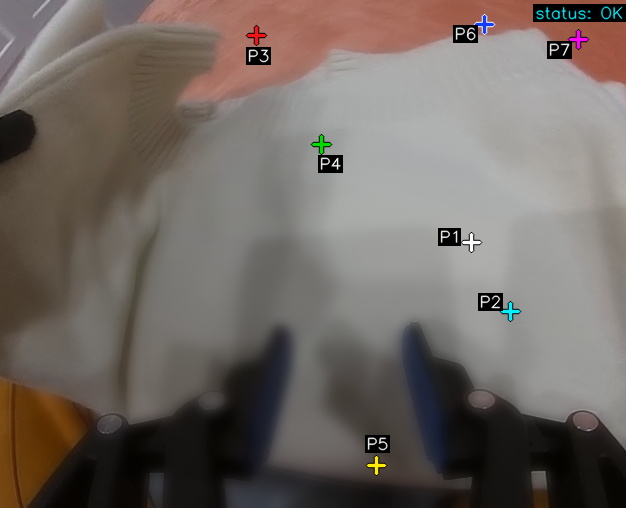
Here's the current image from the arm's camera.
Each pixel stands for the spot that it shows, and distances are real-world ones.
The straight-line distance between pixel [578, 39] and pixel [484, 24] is 3.2 inches.
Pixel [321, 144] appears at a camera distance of 8.3 inches.
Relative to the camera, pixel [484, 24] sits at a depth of 8.8 inches.
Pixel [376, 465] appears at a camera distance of 5.5 inches.
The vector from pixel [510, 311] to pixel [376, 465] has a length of 3.6 inches.
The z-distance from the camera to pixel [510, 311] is 5.2 inches.
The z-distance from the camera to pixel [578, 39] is 7.1 inches.
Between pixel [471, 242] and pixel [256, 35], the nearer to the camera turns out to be pixel [471, 242].
